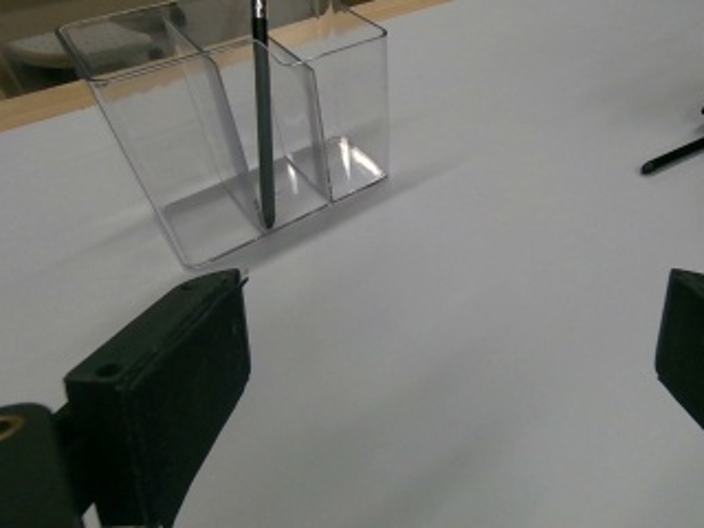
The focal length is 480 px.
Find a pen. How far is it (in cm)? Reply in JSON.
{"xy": [267, 199], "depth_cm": 23.8}
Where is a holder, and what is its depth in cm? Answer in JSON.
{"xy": [170, 82], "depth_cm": 17.7}
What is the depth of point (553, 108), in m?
0.341
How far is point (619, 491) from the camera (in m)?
0.167
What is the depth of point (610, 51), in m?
0.404
